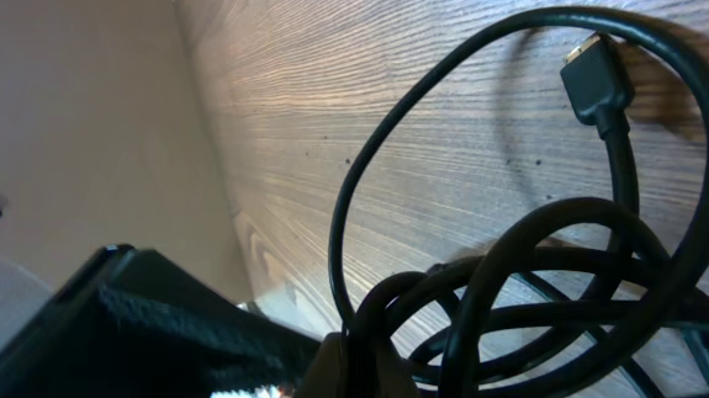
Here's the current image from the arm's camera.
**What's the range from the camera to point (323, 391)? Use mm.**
Point (323, 391) lies at roughly 65mm from the camera.

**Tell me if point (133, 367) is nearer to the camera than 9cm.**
no

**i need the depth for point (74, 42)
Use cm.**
From the viewpoint of this photo, point (74, 42) is 62.5cm away.

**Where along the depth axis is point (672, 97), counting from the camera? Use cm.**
Looking through the camera, point (672, 97) is about 10.6cm away.

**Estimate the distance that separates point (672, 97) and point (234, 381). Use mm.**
Point (234, 381) lies at a distance from point (672, 97) of about 160mm.

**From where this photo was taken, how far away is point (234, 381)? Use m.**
Point (234, 381) has a depth from the camera of 0.138m.

